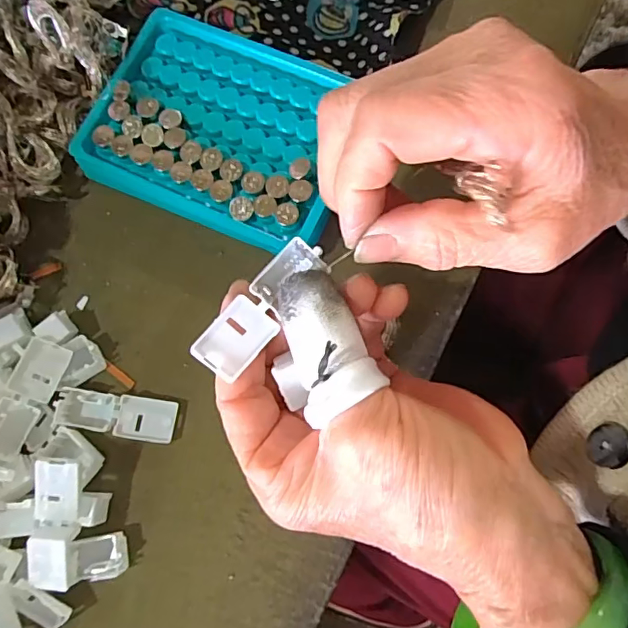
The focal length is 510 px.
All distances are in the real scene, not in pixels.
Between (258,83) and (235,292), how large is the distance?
0.140 meters

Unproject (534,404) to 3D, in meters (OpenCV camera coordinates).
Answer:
(0.140, 0.058, 0.325)

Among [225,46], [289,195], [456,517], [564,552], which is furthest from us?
[225,46]

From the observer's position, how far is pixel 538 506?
167 mm

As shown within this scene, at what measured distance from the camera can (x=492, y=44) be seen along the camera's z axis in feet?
0.464

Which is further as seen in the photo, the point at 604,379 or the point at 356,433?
the point at 604,379

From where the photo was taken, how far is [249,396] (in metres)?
0.185

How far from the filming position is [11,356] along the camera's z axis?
24.3cm

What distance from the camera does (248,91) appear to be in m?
0.264

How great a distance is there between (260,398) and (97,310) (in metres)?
0.125

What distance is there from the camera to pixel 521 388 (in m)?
0.330

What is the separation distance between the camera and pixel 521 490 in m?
0.164

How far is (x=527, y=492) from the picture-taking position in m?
0.166

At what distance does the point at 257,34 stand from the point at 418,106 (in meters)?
0.186

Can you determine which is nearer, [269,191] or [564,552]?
[564,552]

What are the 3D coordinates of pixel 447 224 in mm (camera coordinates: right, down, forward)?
(42, -28, 160)

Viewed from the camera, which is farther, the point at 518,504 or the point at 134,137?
the point at 134,137

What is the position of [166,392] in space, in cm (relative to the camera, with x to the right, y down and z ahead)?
(-7.3, 3.9, 25.2)

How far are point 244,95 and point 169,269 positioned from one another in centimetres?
9.8

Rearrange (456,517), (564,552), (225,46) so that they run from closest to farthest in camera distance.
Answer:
(456,517) < (564,552) < (225,46)

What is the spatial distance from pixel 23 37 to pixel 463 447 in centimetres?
28.4

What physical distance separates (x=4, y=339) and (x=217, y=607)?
157mm

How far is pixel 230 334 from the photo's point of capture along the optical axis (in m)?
0.181
